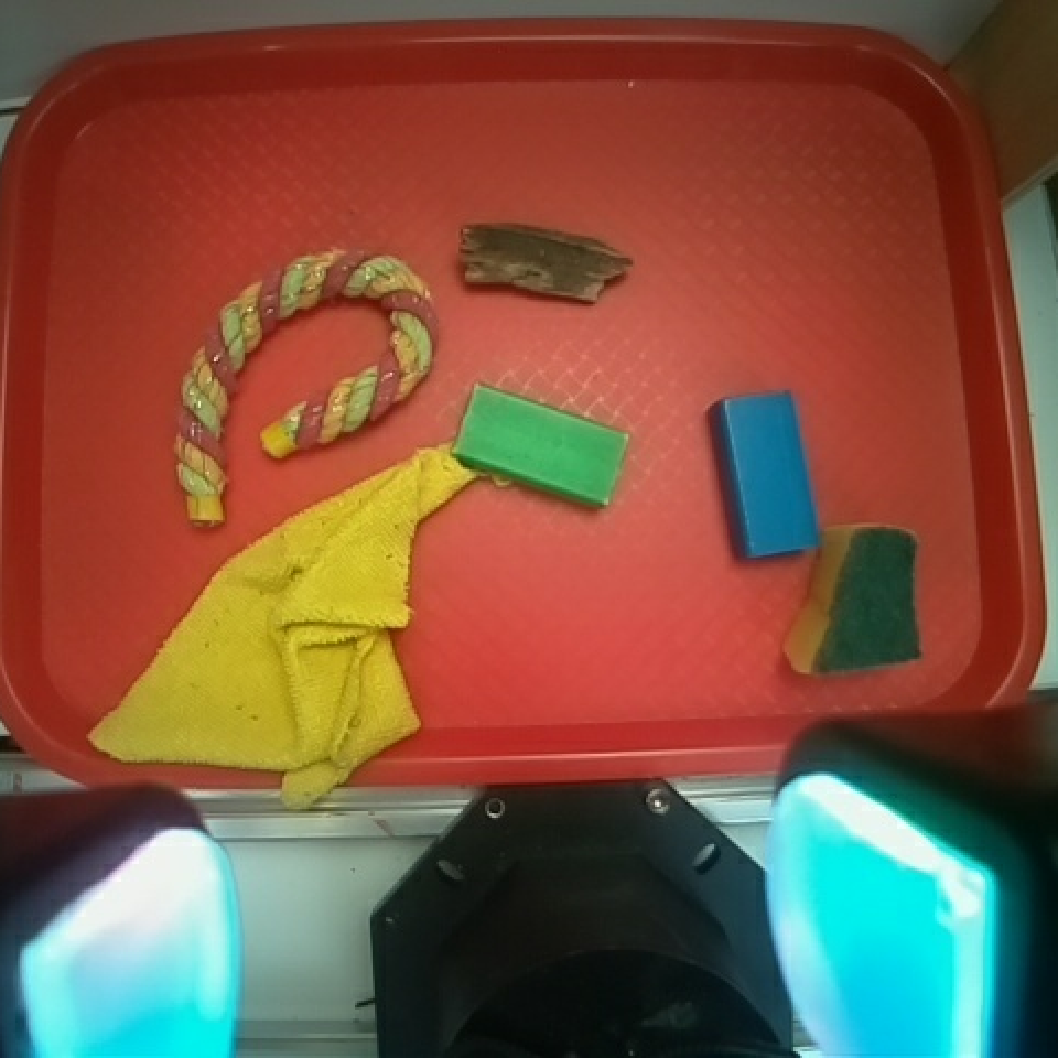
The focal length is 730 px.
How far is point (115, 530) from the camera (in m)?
0.271
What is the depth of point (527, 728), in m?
0.262
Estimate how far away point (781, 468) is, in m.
0.259
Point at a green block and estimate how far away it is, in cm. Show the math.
Location: (538, 441)
Opposite edges: (463, 422), (620, 472)
Size in pixels = √((620 - 463)² + (472 - 422)²) = 165 px
Physical size ≈ 5.8 cm
Distance from the camera = focal length × physical size / size in pixels = 730 × 5.8 / 165 = 25.7 cm
